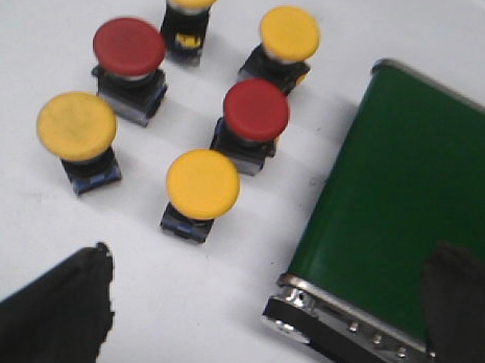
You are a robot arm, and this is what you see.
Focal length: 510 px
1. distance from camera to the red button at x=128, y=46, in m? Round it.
about 0.28 m
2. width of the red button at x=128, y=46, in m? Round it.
about 0.04 m
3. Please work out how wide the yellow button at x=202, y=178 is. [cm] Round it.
about 4 cm
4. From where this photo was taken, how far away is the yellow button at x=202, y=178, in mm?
about 265 mm
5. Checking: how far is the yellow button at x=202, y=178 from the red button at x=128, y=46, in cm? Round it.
about 9 cm
